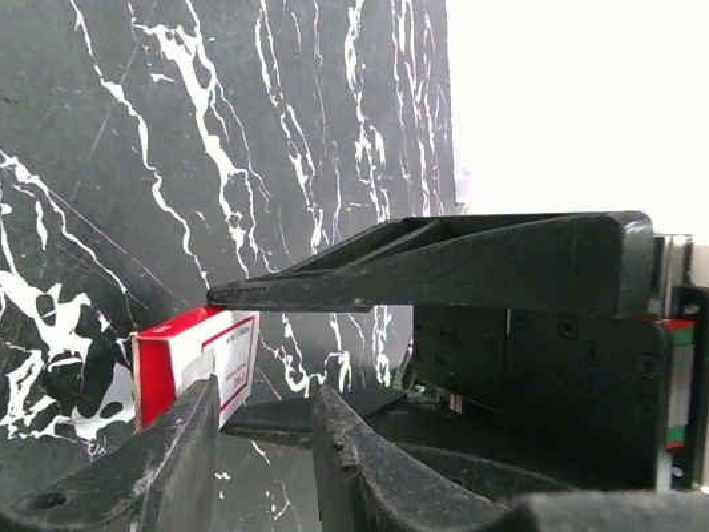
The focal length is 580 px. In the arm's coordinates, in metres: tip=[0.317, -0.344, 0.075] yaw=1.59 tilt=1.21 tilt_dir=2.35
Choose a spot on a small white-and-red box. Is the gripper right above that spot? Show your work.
Small white-and-red box: at (200, 345)
Where the gripper would land: (93, 366)
Offset right in the picture ~ 0.007 m
Offset up in the picture ~ 0.010 m
Picture right, in the arm's axes = (cos(yaw), sin(yaw)) = (cos(1.59), sin(1.59)) = (-0.019, 1.000)
Picture up, in the arm's axes = (-sin(yaw), cos(yaw)) = (-1.000, -0.019)
Move = offset right * picture right + offset up * picture up = 0.007 * (-0.019, 1.000) + 0.010 * (-1.000, -0.019) = (-0.010, 0.007) m
Target = tip + move = (0.317, -0.344) + (-0.010, 0.007) = (0.307, -0.337) m
Distance to move = sqrt((-0.010)**2 + 0.007**2) = 0.012 m
Lined up (within 0.02 m)? 0.012 < 0.02, so yes
